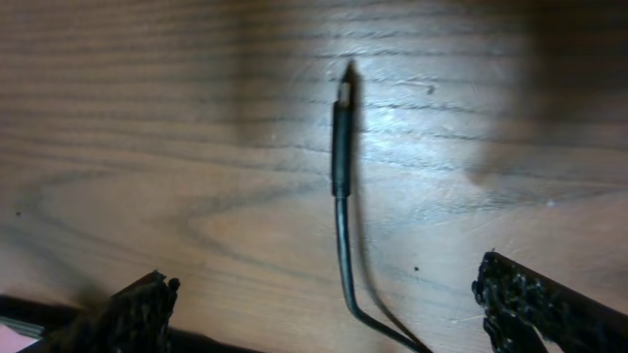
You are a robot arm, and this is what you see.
I'd like to know which is nearer the camera: point column 500, row 192 or point column 375, row 283. Use a full sentence.
Checking point column 500, row 192 against point column 375, row 283, the one with less depth is point column 500, row 192.
What's the distance from my viewpoint to point column 409, row 209 (cm)? Use a full sentence.
Point column 409, row 209 sits 11.8 centimetres from the camera.
Estimate the real-world distance between point column 623, row 169 and point column 375, row 283. I need it in cm. Use a full sentence.
Going straight from point column 623, row 169 to point column 375, row 283 covers 10.3 centimetres.
Looking at this photo, would you say point column 36, row 84 is nearer to the camera than point column 623, row 169?
No.
